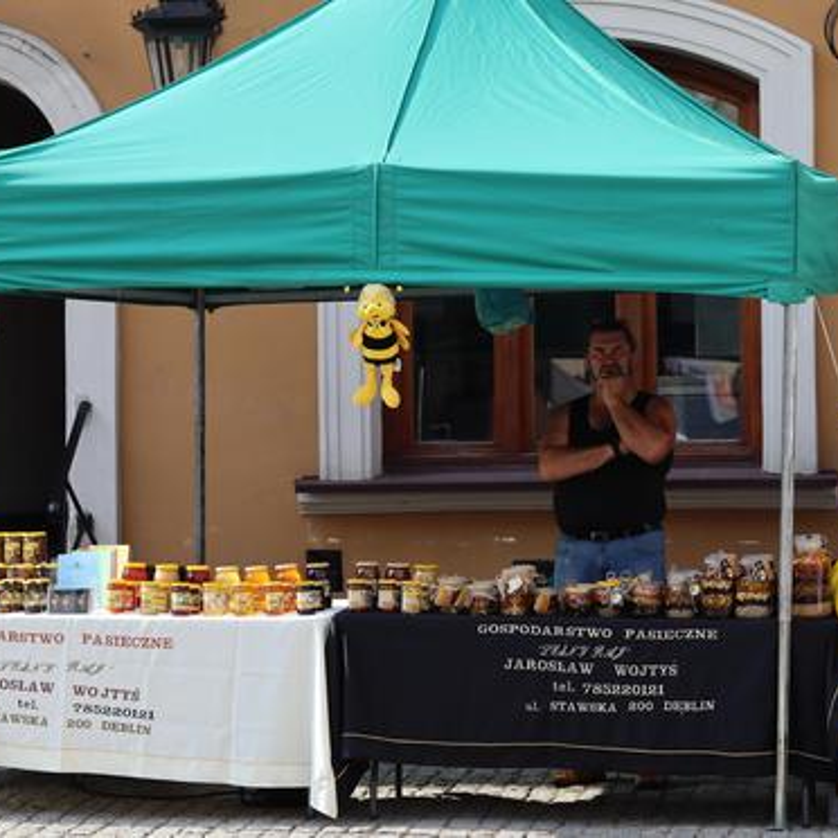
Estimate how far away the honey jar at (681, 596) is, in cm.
729.3
